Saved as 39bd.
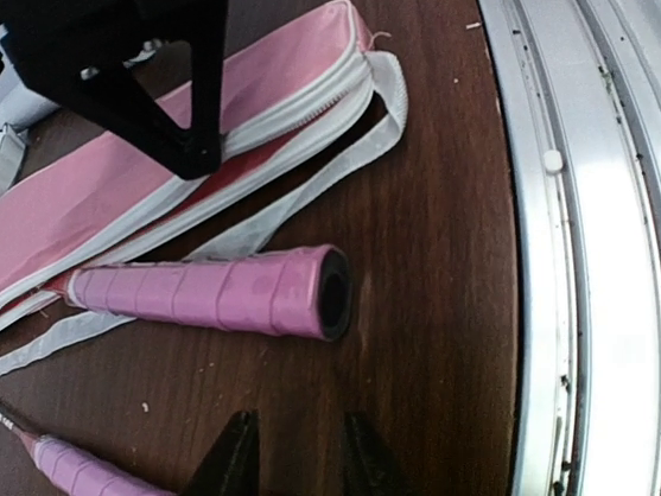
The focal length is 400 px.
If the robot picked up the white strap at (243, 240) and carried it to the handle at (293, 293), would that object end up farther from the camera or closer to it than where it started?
closer

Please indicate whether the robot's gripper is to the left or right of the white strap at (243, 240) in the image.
right

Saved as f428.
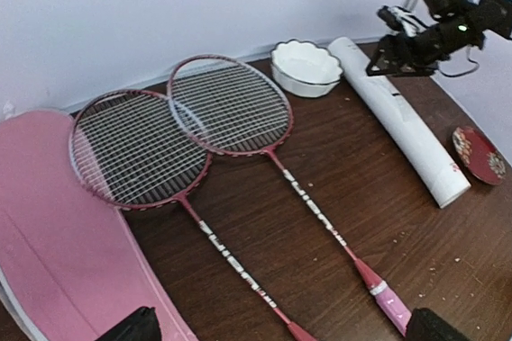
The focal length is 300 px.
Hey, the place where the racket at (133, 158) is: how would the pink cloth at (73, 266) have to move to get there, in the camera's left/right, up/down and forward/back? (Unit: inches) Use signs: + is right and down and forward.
[+1.8, -5.3, +3.6]

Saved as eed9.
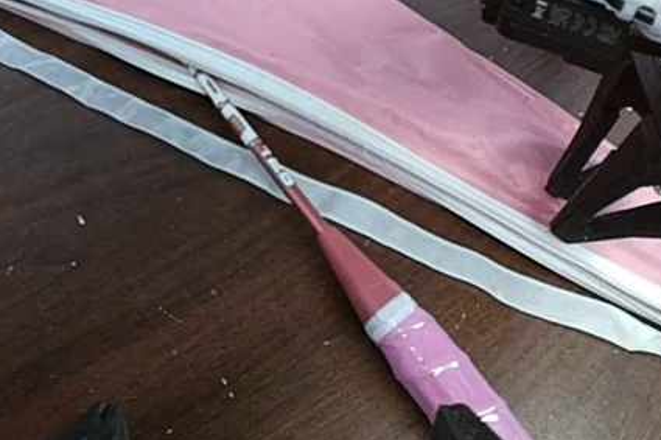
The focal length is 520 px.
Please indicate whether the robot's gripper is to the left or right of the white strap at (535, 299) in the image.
left

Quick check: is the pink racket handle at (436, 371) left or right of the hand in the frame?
right

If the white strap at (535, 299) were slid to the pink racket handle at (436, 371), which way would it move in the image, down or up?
down

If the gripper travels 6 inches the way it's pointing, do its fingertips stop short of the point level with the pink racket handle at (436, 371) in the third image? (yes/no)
no

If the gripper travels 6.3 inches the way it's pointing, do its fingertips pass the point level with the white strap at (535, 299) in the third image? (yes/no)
yes

